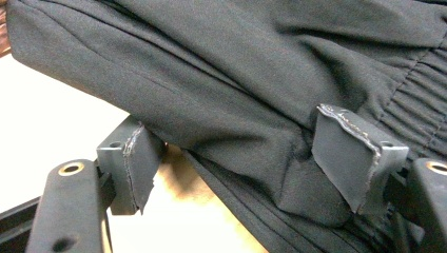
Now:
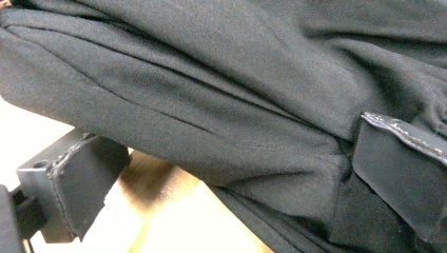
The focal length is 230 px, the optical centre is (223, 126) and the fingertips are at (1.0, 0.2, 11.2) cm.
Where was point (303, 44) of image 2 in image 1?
[356, 28]
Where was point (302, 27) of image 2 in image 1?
[360, 16]
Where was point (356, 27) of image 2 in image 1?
[414, 23]
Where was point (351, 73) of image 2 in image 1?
[402, 58]
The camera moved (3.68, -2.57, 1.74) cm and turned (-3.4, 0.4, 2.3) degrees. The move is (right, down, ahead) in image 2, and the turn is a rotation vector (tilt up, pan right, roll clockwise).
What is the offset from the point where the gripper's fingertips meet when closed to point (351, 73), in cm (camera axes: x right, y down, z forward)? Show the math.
Match in image 1: (402, 58)
Lens distortion: small
Without the rotation = (402, 58) rotated by (3.4, -0.4, -2.3) degrees = (400, 36)
Shift in x = 400 - 351 = 49 px
Pixels from centre = 400 - 223 = 177 px
Depth = (focal length · move right - pixels from centre · move ahead) / shift = (230 · 3.68 - 177 · 1.74) / 49 = (846.4 - 307.98) / 49 = 538.42 / 49 = 11.0 cm
Right of the camera = (x - centre x) · depth / focal length = (351 - 223) · 11.0 / 230 = 6.1 cm
Down from the camera = (y - centre y) · depth / focal length = (73 - 126) · 11.0 / 230 = -2.5 cm
From the fingertips = (right, down, depth) - fingertips = (6.1, -2.5, 11.0) - (1.0, 0.2, 11.2) = (5.1, -2.7, -0.2) cm
Would closing now pinch that exact spot? no
